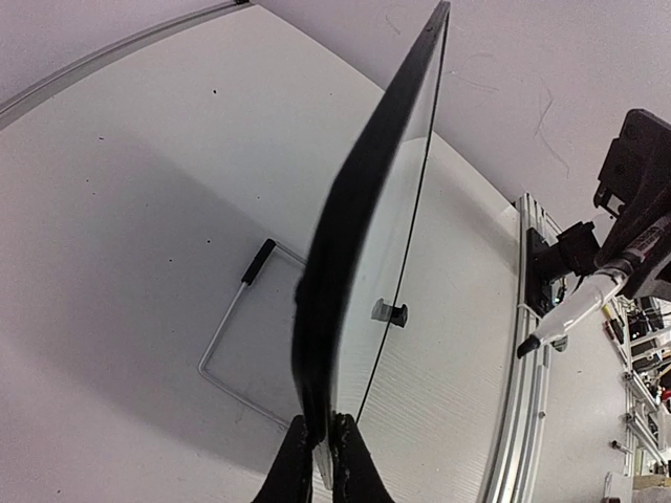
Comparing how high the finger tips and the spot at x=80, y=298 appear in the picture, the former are lower.
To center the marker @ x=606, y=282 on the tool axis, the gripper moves 3.2 inches right and 1.7 inches up.
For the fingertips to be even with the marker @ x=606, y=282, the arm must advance 0.3 inches.
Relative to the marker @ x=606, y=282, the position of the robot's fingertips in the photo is lower.
